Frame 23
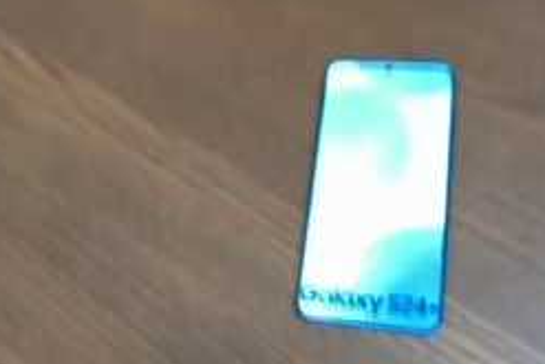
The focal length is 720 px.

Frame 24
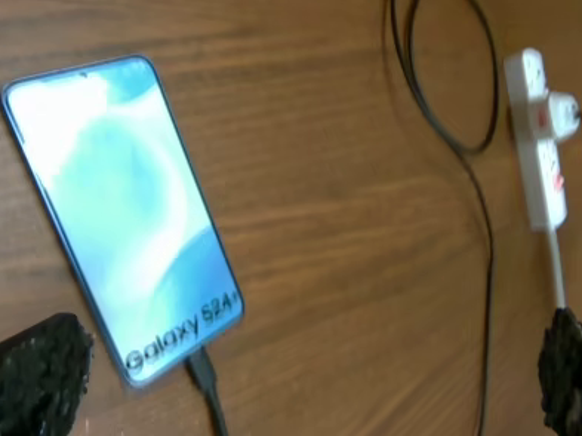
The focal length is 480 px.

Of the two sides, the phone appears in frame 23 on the right.
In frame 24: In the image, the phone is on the left.
